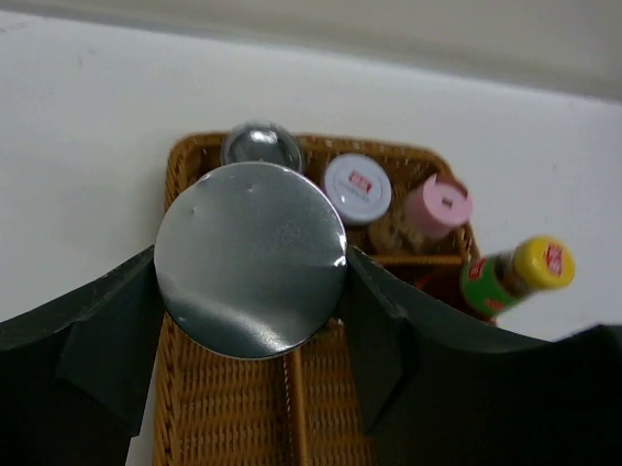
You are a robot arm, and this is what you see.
What is the real-world size of the pink-lidded jar located at (436, 208) at its longest? Roughly is fine. Write numbers in words.
ninety-one millimetres
Looking at the pink-lidded jar located at (436, 208), how wide is it? Roughly is fine. Write numbers in words.
forty-six millimetres
Estimate how far from the lens the red logo located at (554, 252) is. Roughly is fine. Write numbers in words.
two hundred fifty-six millimetres
